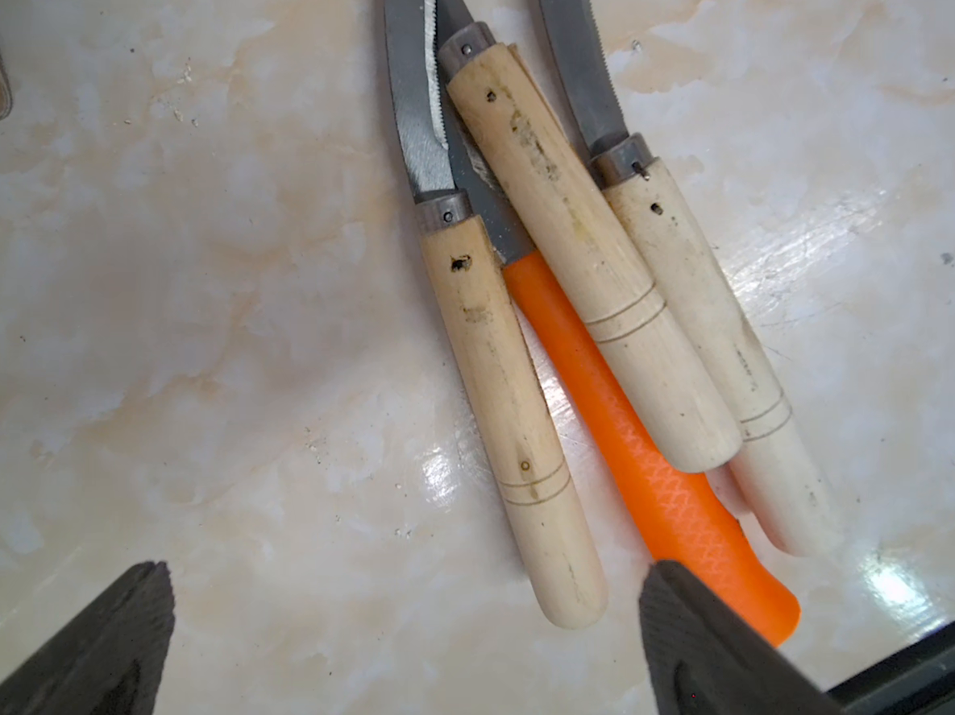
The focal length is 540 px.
Ignoring sideways offset, the outermost orange handle is ahead of the fingertips along the gripper's axis by 5.7 cm.
Measured against the claw, the outermost orange handle lies right.
